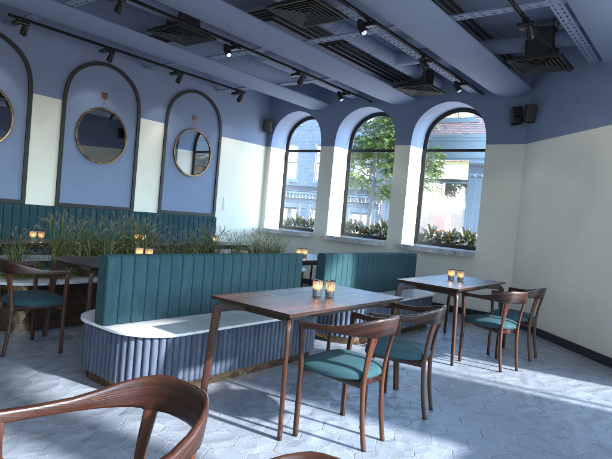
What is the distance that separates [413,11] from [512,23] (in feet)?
6.83

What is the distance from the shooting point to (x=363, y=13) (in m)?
5.47

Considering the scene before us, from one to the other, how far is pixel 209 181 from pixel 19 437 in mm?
7308

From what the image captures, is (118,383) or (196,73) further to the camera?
(196,73)

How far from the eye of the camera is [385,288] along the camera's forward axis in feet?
22.4

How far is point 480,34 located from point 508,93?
1.22 metres

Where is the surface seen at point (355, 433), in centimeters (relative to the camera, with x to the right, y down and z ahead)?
(31, 130, 338)

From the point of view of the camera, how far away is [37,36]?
23.9 ft

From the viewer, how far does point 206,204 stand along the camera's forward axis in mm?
9918

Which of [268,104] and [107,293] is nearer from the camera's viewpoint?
[107,293]

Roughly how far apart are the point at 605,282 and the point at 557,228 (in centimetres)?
116

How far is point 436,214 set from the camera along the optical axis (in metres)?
9.24

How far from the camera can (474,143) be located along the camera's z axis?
29.1ft

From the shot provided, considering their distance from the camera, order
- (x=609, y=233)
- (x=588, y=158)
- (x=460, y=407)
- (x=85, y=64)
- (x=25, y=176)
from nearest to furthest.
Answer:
(x=460, y=407) < (x=609, y=233) < (x=588, y=158) < (x=25, y=176) < (x=85, y=64)

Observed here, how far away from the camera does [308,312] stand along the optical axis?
330 centimetres

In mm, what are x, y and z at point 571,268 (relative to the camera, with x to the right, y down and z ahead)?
(3276, 484, 6551)

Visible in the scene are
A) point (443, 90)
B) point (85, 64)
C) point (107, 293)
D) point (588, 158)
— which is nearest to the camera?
point (107, 293)

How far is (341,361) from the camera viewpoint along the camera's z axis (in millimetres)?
3234

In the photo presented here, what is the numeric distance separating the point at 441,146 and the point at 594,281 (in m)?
3.85

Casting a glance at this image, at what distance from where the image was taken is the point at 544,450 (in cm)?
337

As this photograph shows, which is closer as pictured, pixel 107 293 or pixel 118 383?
pixel 118 383

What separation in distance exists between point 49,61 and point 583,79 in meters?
7.13

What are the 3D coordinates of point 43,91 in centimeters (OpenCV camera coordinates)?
(-367, -192, 740)
